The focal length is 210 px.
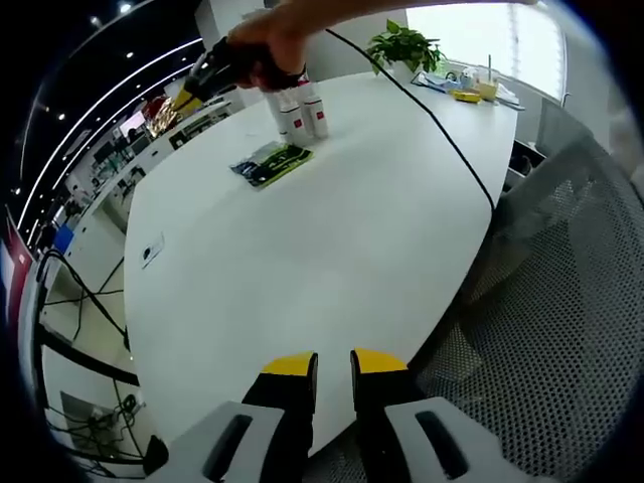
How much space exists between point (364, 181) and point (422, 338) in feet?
0.684

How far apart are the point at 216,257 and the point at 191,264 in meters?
0.046

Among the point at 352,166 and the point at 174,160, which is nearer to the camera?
the point at 352,166

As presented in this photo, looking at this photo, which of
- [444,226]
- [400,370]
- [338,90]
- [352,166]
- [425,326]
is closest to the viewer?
[400,370]

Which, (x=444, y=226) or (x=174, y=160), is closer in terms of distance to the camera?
(x=444, y=226)

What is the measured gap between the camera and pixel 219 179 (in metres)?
0.367

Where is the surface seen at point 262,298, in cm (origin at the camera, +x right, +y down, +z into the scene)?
(-6.7, 4.2, 19.4)

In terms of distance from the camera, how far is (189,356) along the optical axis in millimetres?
165

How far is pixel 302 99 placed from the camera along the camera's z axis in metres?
0.311

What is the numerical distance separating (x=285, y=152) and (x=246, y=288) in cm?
27.6

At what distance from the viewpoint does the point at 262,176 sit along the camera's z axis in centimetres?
32.5

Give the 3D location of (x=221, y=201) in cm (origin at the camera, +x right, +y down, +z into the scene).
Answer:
(-18.3, -8.9, 31.2)

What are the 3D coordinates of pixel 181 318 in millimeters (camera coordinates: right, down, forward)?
(-174, 73, 193)

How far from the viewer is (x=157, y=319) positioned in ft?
0.645

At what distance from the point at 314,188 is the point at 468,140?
33.9cm

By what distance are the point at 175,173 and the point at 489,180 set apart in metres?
0.780

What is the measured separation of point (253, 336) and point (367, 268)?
12.3cm

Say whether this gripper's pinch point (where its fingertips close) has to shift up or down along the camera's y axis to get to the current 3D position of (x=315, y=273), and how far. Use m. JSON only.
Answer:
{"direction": "up", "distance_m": 0.033}

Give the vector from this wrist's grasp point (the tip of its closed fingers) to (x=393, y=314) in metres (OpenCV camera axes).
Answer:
(0.053, -0.002, 0.040)

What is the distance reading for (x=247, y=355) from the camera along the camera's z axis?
162mm

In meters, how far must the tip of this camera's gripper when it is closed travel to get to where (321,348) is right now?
0.042

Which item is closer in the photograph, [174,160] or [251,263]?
[251,263]

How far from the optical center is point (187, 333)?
181 mm

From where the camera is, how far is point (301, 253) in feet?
0.717

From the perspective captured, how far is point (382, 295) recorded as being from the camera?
0.177 meters

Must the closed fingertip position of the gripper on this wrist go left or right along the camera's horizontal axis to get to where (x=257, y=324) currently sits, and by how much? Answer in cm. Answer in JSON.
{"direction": "left", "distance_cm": 6.6}

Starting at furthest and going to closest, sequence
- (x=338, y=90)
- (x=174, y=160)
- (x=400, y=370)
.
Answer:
(x=338, y=90) > (x=174, y=160) > (x=400, y=370)
